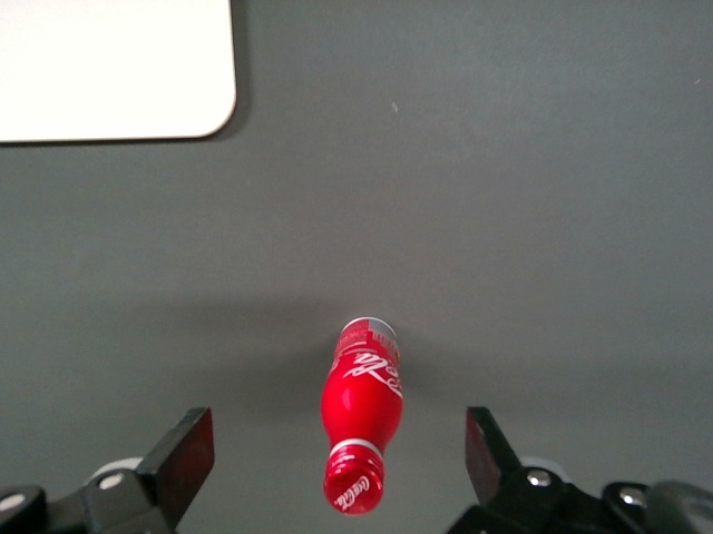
distance camera the surface at [626, 500]
A: 86 mm
B: 130 mm
A: 86 mm
the depth at the surface at [94, 107]?
A: 232 mm
B: 343 mm
C: 157 mm
B: 343 mm
which of the surface at [333, 31] and the surface at [648, 441] does the camera see from farther away
A: the surface at [333, 31]
B: the surface at [648, 441]
B: the surface at [648, 441]
How far into the scene is the surface at [176, 205], counting from the camera?
A: 174 mm
B: 358 mm
B: 358 mm
Let me know the depth of the surface at [510, 293].
A: 618 mm
B: 1046 mm
C: 366 mm
C: 366 mm
Work out how far the surface at [467, 355] is from the camera's viewpoint.
A: 377 mm
B: 632 mm
A: 377 mm
The surface at [176, 205] to the surface at [333, 31], how far?
A: 109 mm
B: 189 mm
B: 189 mm
